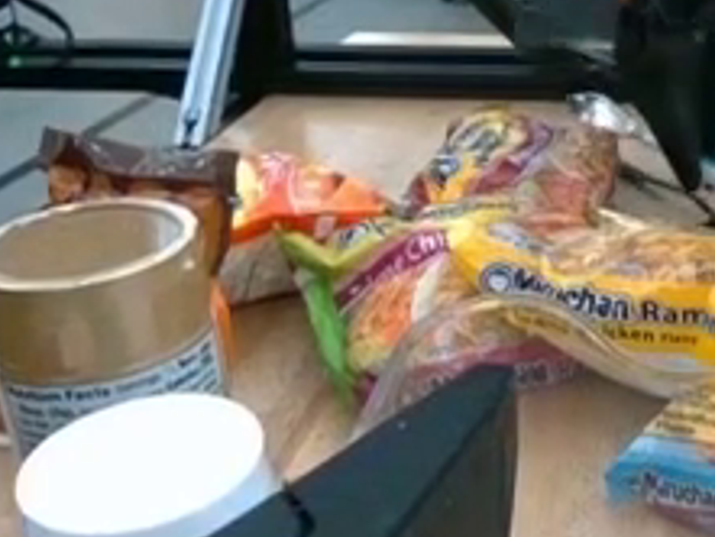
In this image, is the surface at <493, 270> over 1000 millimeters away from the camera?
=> no
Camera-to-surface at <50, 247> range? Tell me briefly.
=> About 320 millimeters.
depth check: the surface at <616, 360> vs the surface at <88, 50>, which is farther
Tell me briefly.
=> The more distant is the surface at <88, 50>.
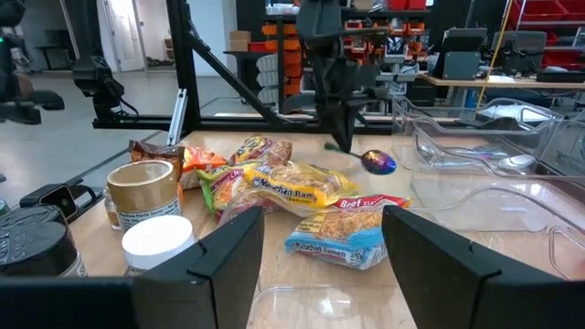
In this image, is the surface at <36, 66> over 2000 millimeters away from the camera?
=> yes
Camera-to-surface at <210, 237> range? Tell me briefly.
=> About 78 millimeters.
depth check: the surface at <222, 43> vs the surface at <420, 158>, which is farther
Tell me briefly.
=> The more distant is the surface at <222, 43>.
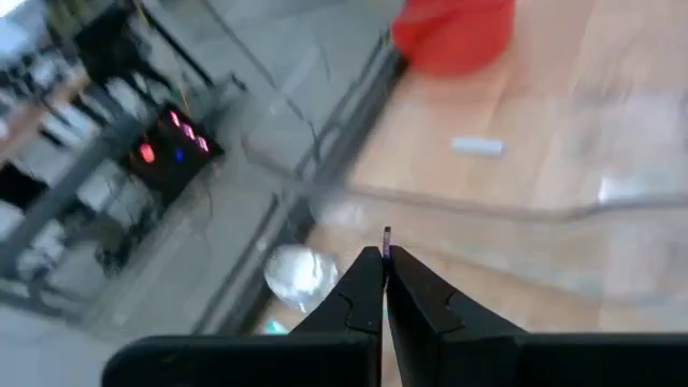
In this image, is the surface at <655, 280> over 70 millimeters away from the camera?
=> yes
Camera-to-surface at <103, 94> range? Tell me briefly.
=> About 2103 millimeters.
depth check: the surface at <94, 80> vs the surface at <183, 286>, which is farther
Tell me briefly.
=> The more distant is the surface at <94, 80>.
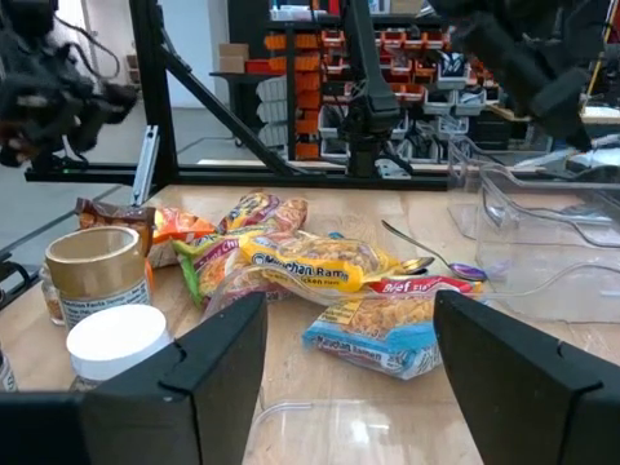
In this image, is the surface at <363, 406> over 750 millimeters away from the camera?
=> no
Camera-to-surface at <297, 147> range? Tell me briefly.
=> About 2857 millimeters.
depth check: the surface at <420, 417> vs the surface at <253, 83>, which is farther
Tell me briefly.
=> The more distant is the surface at <253, 83>.
